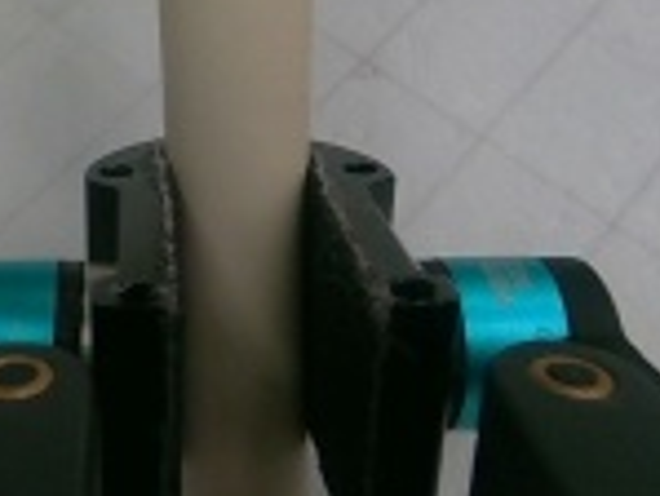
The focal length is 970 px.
Q1. Which of pixel (x=582, y=445) or the cream shaft at pixel (x=236, y=391) is the shorter distance from the camera? Tell me briefly.
A1. I'd say pixel (x=582, y=445).

Q2. Estimate the distance from the camera to pixel (x=418, y=272). Tell me briefly.
A2. Looks like 7.8 centimeters.

Q3. camera to pixel (x=130, y=325) distance pls
Tell me briefly.
A3. 7.1 centimeters.

Q4. farther from camera: pixel (x=46, y=250) or pixel (x=139, y=259)? Tell me briefly.
A4. pixel (x=46, y=250)

Q5. Pixel (x=161, y=414) is how far from the camera? Tell me briefly.
A5. The camera is 7.4 centimeters from pixel (x=161, y=414).

Q6. how far away is the cream shaft at pixel (x=236, y=391) from pixel (x=418, y=272)
Tell me briefly.
A6. 2.1 centimeters

Q7. What is the true 3D distance from pixel (x=130, y=325) to pixel (x=139, y=259)? Tell me briefly.
A7. Roughly 0.7 centimeters in a straight line.

